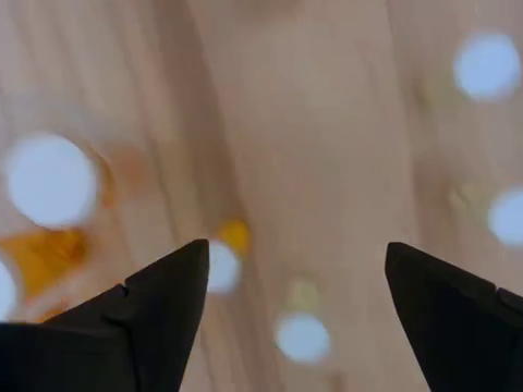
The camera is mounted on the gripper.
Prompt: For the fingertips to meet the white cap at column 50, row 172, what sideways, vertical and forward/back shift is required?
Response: left 0.112 metres, up 0.012 metres, forward 0.058 metres

